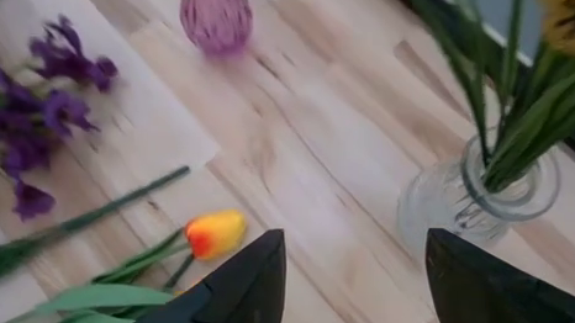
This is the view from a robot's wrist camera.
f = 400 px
1. For a person facing the camera, which one is on their left, the purple blossom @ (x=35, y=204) or the pink vase? Return JSON.
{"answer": "the pink vase"}
2. To hold on to the purple blossom for as long as possible while panning, which way should the camera go, left or right? Return JSON.
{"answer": "left"}
3. Scanning upward from the bottom edge of the image, which of the purple blossom or the pink vase do you hit first? Return JSON.
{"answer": "the purple blossom"}
